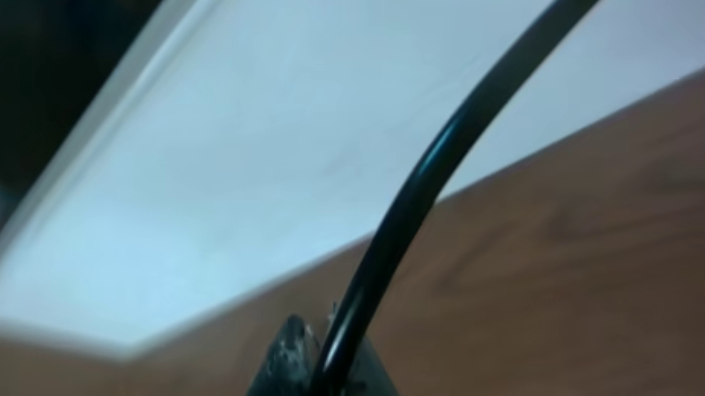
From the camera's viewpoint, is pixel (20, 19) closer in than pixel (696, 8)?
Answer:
No.
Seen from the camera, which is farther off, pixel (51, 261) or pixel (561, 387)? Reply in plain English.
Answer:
I'd go with pixel (51, 261).
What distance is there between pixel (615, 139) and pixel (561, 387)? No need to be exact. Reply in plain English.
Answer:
Approximately 23 centimeters.
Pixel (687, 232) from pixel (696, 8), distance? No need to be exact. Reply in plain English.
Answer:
Somewhere around 17 centimeters.
